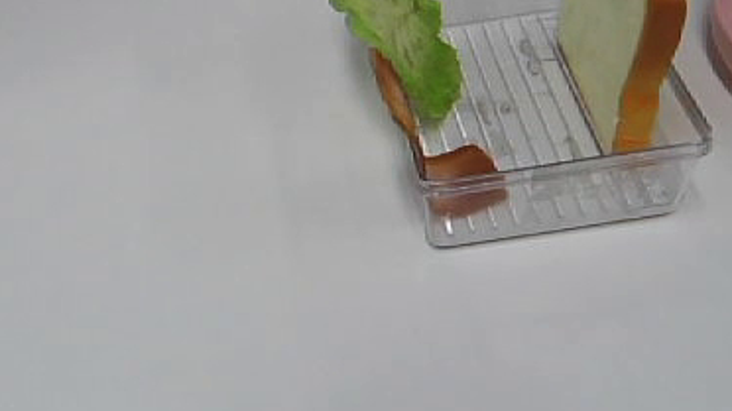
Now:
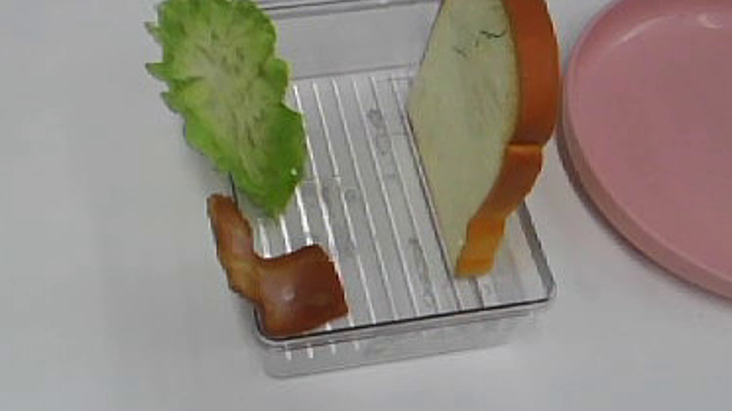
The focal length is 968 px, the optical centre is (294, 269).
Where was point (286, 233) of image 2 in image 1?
[445, 138]
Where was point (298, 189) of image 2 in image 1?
[455, 106]
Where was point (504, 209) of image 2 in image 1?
[655, 75]
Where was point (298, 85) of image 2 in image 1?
[451, 30]
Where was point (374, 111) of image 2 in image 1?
[524, 41]
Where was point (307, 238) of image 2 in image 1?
[466, 141]
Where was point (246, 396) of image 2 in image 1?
[411, 264]
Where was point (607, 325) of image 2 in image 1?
out of view
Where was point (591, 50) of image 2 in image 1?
out of view
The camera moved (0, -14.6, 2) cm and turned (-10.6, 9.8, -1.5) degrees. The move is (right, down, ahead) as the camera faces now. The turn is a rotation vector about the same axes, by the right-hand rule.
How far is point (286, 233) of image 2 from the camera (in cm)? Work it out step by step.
In image 1: (445, 138)
Lens distortion: small
With the camera's turn undone = (445, 138) rotated by (10.6, -9.8, 1.5) degrees = (287, -47)
Parallax in y = -47 − 233 = -280 px
Pixels from centre = -47 − 269 = -316 px
Depth = (focal length × move down − pixels from centre × move ahead) / parallax = (968 × (-14.6) − (-316) × 2) / (-280) = (-14132.8 − (-632)) / (-280) = -13500.8 / (-280) = 48.2 cm
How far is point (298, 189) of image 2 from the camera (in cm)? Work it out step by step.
In image 1: (455, 106)
Lens distortion: small
With the camera's turn undone = (455, 106) rotated by (10.6, -9.8, 1.5) degrees = (298, -81)
Parallax in y = -81 − 189 = -270 px
Pixels from centre = -81 − 269 = -350 px
Depth = (focal length × move down − pixels from centre × move ahead) / parallax = (968 × (-14.6) − (-350) × 2) / (-270) = (-14132.8 − (-700)) / (-270) = -13432.8 / (-270) = 49.8 cm
